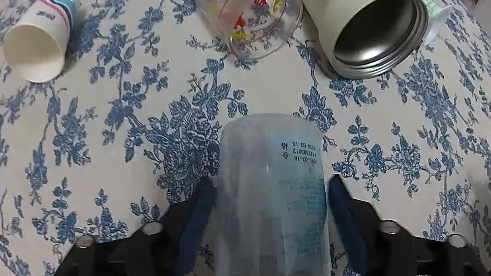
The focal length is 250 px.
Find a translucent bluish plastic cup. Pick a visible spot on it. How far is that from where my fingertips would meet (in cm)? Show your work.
Where the fingertips would meet: pixel (271, 182), depth ≈ 13.1 cm
Translucent bluish plastic cup: pixel (272, 238), depth ≈ 9.0 cm
Forward = object depth − fingertip depth = 9.0 − 13.1 = -4.1 cm
Right of the fingertips ≈ 0.1 cm
Down from the fingertips ≈ 1.3 cm
Distance = √(forward² + right² + down²) = √((-4.1)² + 0.1² + 1.3²) = 4.3 cm
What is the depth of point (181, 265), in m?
0.066
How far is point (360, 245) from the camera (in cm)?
7.2
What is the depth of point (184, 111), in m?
0.166
